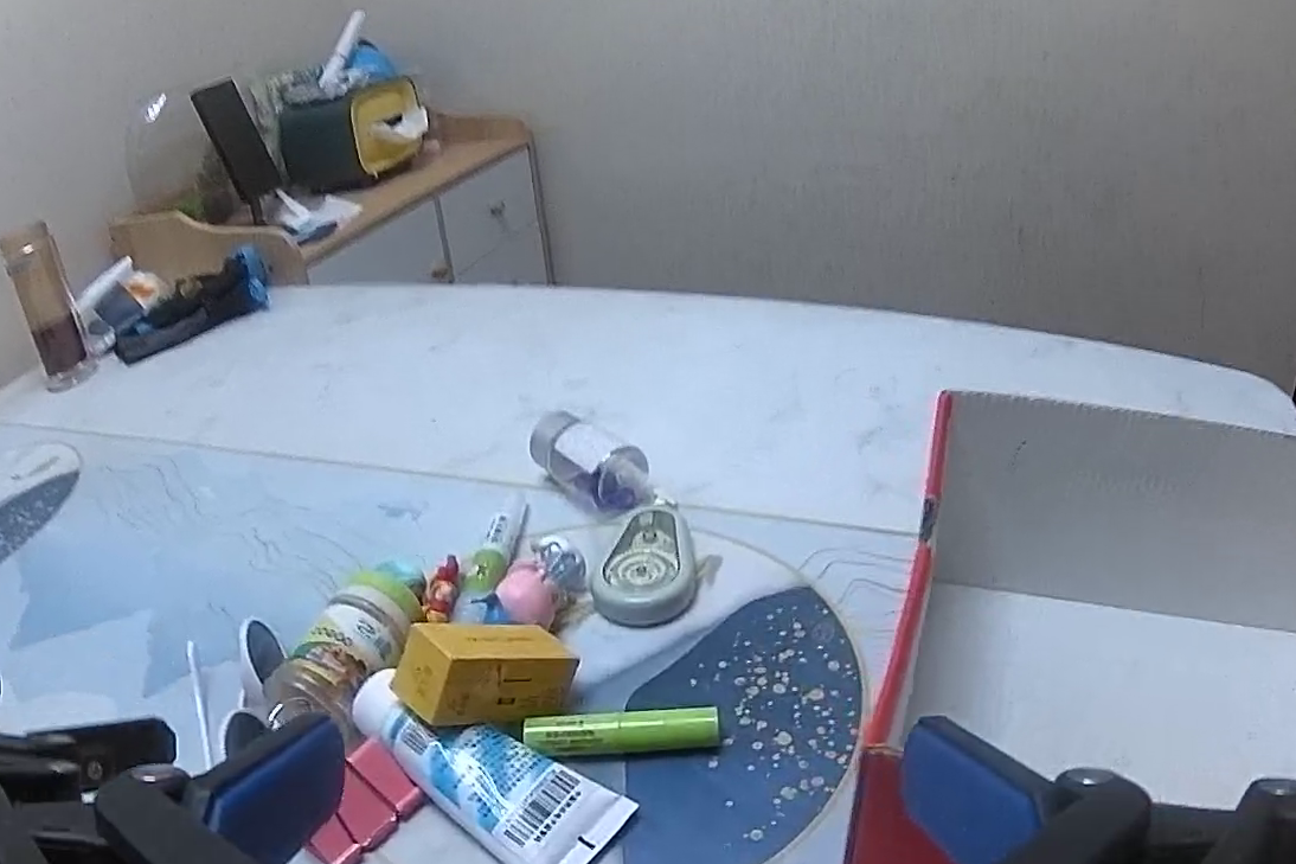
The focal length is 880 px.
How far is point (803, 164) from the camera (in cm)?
124.0
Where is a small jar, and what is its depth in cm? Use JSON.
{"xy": [345, 639], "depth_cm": 37.4}
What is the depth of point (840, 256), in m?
1.304
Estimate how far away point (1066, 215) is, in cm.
113.0
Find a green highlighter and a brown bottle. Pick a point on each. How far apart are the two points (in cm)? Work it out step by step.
Green highlighter: pixel (621, 729), depth ~ 35.3 cm
Brown bottle: pixel (50, 318), depth ~ 76.0 cm
Offset in the image plane ~ 67.0 cm
Depth offset = 76.0 - 35.3 = 40.7 cm
Total distance = sqrt(offset in the image plane**2 + depth offset**2) = sqrt(67.0**2 + 40.7**2) = 78.4 cm
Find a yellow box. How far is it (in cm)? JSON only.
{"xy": [486, 670], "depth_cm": 33.9}
